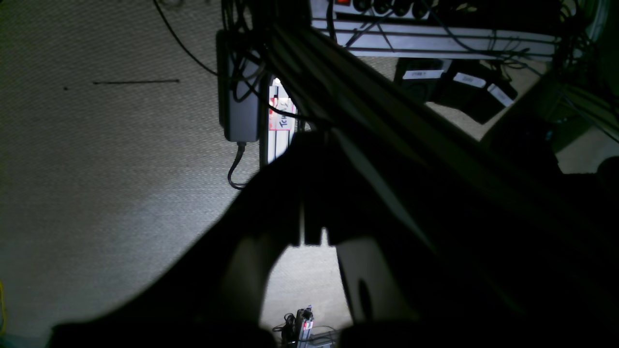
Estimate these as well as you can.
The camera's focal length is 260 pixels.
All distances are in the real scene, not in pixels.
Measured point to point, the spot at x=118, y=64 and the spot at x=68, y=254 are 601 millimetres apart.
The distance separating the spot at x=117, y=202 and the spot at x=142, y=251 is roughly 201 millimetres.
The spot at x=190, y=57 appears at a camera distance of 524 millimetres.
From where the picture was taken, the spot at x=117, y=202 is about 682 millimetres away.
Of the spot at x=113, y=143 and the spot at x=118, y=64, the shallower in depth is the spot at x=118, y=64.
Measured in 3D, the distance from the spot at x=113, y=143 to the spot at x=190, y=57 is 271 millimetres.
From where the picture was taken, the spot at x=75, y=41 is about 462 millimetres away.
